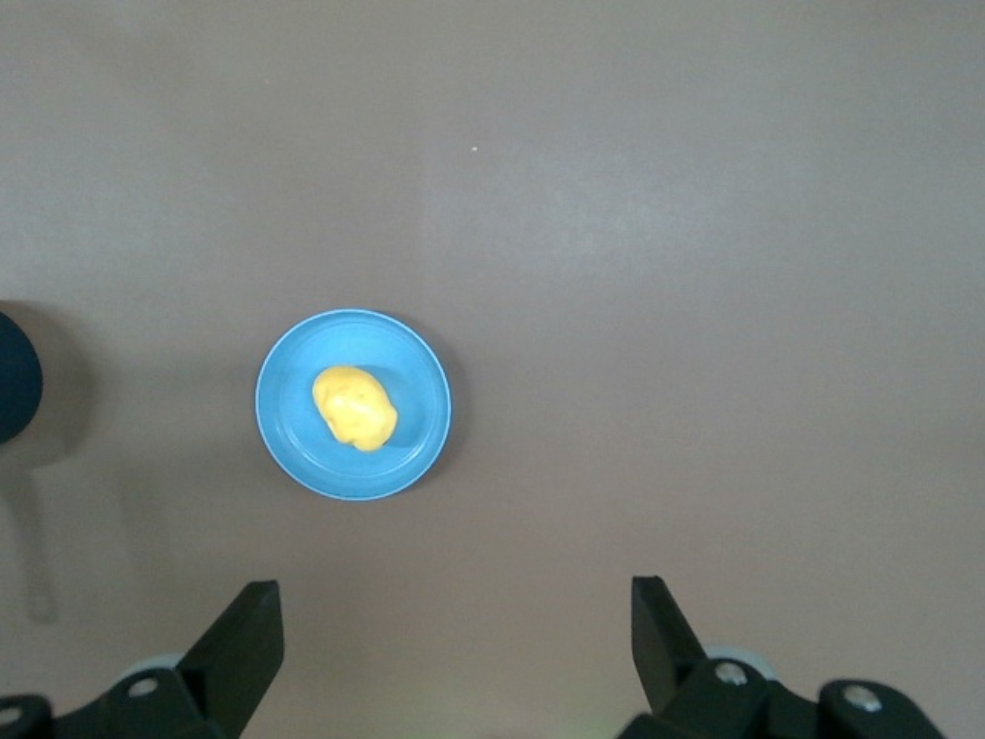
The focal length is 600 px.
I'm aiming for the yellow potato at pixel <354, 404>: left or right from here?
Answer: Left.
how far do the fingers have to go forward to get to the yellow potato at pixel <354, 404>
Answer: 40.8 centimeters.
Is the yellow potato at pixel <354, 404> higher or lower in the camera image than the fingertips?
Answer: Higher.
